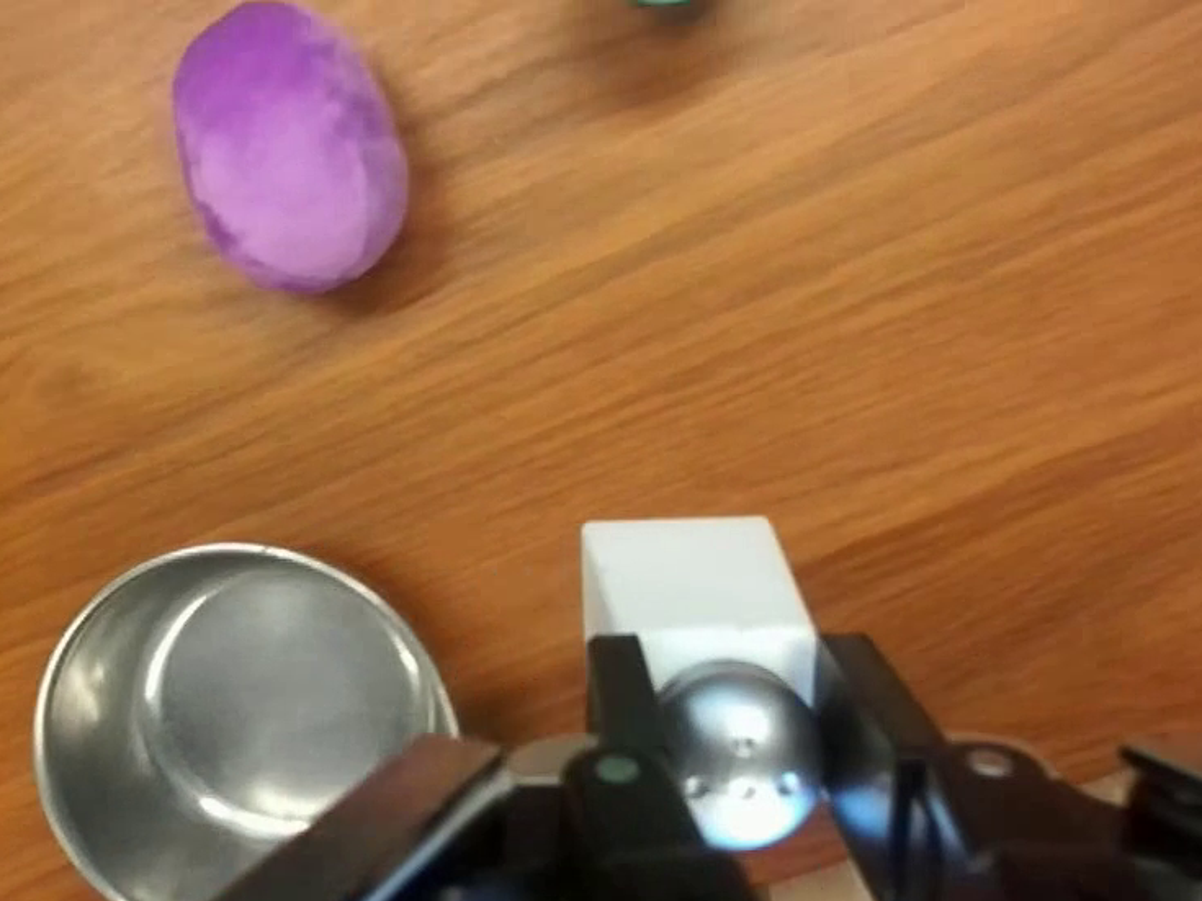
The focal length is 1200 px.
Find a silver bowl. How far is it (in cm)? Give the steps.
Pixel: (239, 684)
Edge pixels: (50, 821), (375, 593)
Span in pixels = √((375 - 50)² + (821 - 593)²) = 397 px
Actual span ≈ 11.6 cm
Depth = focal length · actual span / span in pixels = 1200 · 11.6 / 397 = 35.1 cm
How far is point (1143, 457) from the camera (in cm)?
35.8
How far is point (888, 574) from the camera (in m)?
0.369
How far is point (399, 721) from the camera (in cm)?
38.1
